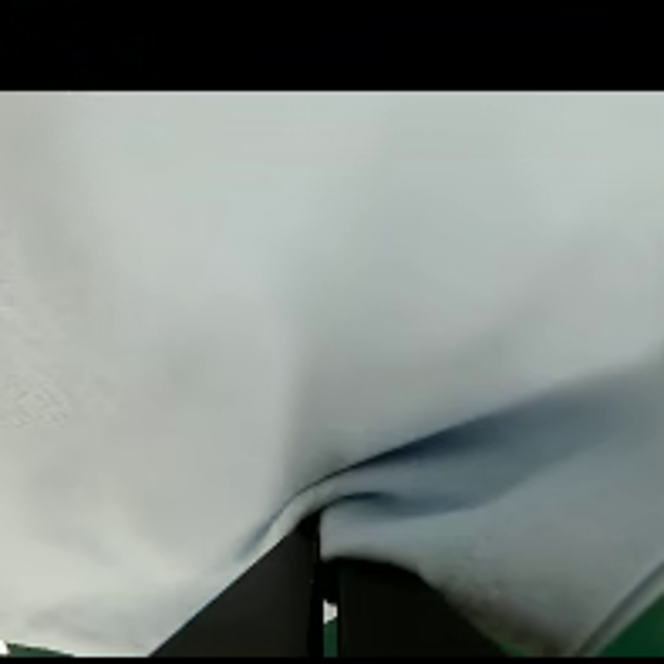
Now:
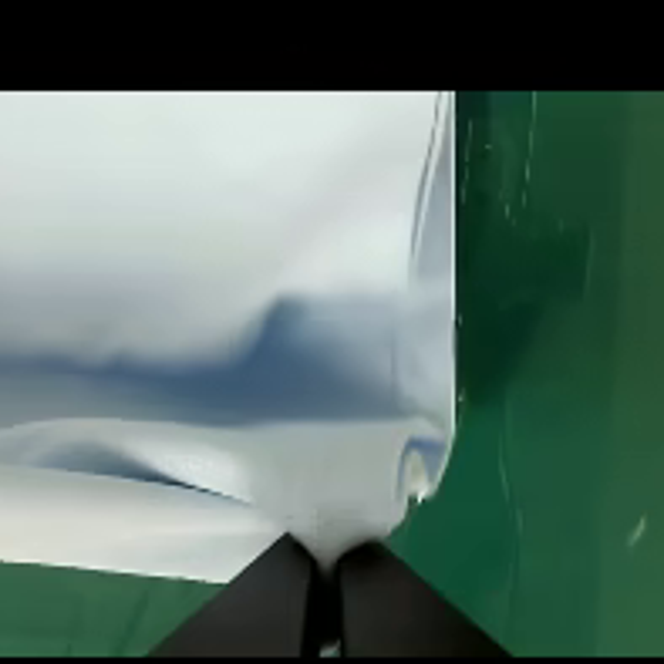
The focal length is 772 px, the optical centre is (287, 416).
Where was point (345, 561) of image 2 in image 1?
on the gripper
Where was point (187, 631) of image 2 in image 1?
on the gripper
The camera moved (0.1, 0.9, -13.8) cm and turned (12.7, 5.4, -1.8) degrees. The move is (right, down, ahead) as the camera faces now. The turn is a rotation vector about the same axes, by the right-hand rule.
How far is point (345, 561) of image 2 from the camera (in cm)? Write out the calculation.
In image 1: it moves with the camera, so can't triangulate
Estimated depth: about 14.1 cm
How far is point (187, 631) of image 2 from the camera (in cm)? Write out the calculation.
In image 1: it moves with the camera, so can't triangulate
Estimated depth: about 11.2 cm
